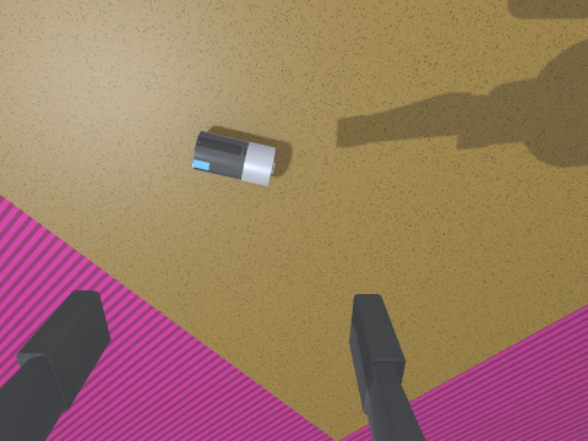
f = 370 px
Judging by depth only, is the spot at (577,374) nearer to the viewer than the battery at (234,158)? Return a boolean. false
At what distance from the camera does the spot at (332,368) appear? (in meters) I'd estimate 0.347 meters.
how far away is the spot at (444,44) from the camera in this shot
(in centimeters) Maybe 22.7 centimeters.
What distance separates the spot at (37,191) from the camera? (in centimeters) Approximately 26.7 centimeters.
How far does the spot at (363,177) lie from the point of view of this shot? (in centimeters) It's about 26.4 centimeters away.
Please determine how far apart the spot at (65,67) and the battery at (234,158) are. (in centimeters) approx 12.2 centimeters
